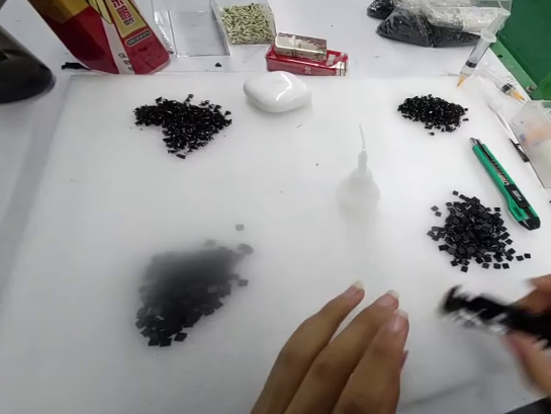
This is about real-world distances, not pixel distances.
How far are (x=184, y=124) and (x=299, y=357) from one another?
0.871ft

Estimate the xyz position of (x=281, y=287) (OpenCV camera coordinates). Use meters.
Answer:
(0.006, 0.075, 0.249)

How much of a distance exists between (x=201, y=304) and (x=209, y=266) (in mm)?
33

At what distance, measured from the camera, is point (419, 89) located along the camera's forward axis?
329mm

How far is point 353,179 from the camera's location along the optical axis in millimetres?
218

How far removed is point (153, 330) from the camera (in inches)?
9.86

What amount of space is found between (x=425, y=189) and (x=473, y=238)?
0.238ft

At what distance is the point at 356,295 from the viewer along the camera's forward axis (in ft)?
0.63

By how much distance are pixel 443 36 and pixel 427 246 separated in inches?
16.05

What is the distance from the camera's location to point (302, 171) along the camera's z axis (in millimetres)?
292

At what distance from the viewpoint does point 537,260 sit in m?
0.22

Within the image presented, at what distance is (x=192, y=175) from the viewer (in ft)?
1.00

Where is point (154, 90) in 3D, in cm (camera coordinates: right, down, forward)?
(-10.8, -14.8, 35.8)

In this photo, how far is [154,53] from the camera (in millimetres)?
387

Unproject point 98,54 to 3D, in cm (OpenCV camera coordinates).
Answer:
(-15.7, -19.3, 37.3)

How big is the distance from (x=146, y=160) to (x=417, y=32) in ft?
1.29

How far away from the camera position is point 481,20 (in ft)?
1.16

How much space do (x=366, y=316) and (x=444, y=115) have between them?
27.4cm
